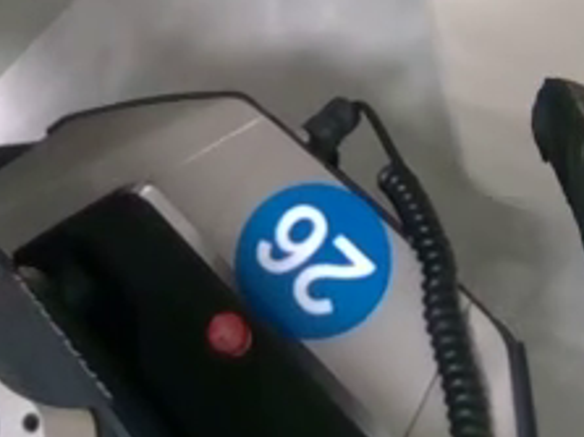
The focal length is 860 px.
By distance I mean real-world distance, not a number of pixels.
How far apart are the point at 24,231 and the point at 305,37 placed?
381mm

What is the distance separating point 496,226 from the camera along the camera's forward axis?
2.540 ft

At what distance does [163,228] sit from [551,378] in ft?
1.177

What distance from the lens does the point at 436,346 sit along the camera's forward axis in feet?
1.721

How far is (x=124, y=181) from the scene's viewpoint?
1.913ft

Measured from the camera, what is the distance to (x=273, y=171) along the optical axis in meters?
0.557

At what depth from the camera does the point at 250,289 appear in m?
0.547

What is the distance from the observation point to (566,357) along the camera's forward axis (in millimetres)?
740

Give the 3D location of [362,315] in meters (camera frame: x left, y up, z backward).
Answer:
(-0.040, -0.057, -0.536)

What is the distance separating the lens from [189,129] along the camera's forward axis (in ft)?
1.903

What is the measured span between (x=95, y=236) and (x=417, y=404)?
8.94 inches

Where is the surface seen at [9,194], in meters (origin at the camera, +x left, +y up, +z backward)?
(0.210, 0.017, -0.611)

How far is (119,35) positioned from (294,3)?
200 millimetres

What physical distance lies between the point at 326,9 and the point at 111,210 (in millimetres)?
381

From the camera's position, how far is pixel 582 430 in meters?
0.722

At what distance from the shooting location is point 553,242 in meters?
0.759

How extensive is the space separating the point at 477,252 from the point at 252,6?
1.086ft

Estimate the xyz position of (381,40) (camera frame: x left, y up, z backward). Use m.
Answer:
(-0.083, 0.172, -0.828)
